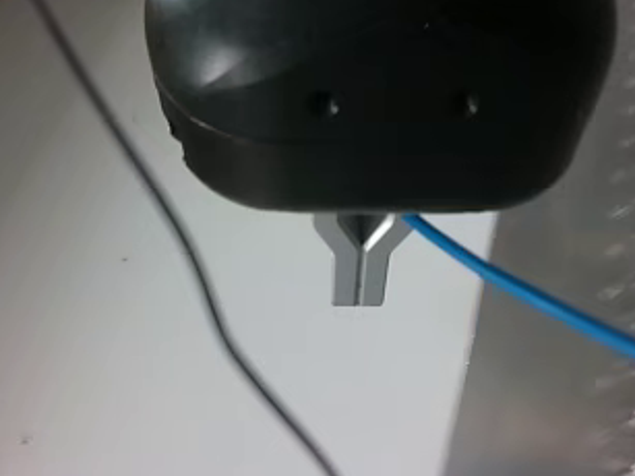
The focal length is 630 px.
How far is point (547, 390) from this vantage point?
232 mm

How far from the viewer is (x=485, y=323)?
256 millimetres

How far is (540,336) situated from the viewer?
245mm

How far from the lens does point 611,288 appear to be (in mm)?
248

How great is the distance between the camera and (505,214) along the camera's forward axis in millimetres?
285

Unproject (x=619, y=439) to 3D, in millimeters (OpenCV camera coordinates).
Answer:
(103, 69, 214)

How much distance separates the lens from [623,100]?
302mm

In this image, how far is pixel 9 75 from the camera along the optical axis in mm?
1714

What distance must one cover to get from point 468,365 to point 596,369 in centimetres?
4.6

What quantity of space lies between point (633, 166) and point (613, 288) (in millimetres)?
64

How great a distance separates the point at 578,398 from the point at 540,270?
57 mm

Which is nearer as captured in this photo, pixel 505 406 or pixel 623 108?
pixel 505 406

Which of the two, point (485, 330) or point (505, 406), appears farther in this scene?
point (485, 330)

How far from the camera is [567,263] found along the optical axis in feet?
0.856

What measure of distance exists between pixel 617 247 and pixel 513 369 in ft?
0.225

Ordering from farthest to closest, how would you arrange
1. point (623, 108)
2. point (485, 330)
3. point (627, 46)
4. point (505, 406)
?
point (627, 46)
point (623, 108)
point (485, 330)
point (505, 406)

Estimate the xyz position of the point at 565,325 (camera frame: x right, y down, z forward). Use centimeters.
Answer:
(9.7, 3.4, 24.5)

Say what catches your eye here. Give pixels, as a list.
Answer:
- black lead (187, 239)
- cable (569, 317)
